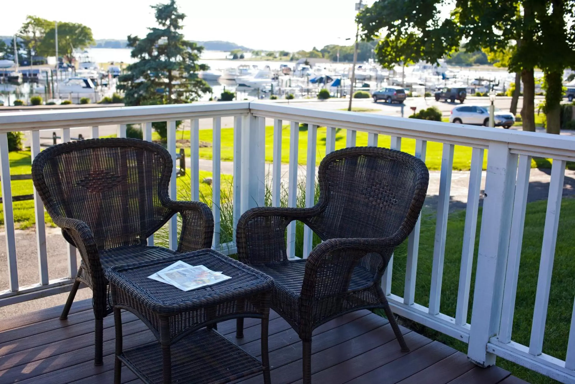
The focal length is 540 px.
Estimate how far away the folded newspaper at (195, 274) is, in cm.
201.8
